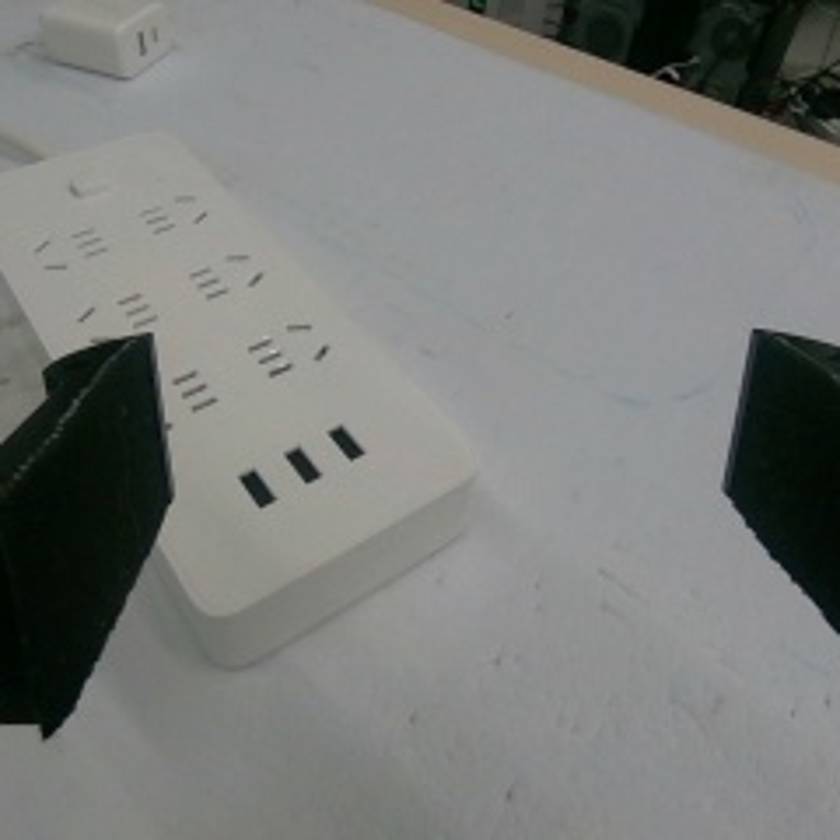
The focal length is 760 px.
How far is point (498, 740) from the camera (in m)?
0.189
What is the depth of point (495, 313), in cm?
29.4
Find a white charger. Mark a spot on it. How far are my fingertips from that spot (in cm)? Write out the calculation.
Where the fingertips would meet: at (447, 463), depth ≈ 11.2 cm
White charger: at (106, 36), depth ≈ 39.0 cm
Forward = object depth - fingertip depth = 39.0 - 11.2 = 27.8 cm
Right of the fingertips ≈ -15.4 cm
Down from the fingertips ≈ -20.4 cm
Total distance = √(forward² + right² + down²) = √(27.8² + (-15.4)² + (-20.4)²) = 37.8 cm
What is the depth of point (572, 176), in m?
0.361
